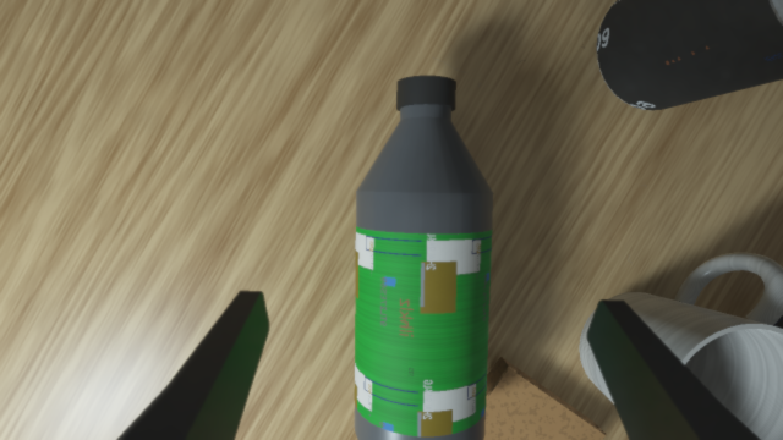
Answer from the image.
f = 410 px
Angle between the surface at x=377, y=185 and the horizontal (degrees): 58
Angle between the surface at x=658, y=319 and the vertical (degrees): 4
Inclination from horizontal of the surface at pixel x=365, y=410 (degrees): 60
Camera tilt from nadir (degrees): 7
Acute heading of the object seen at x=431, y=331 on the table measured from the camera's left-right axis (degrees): 89
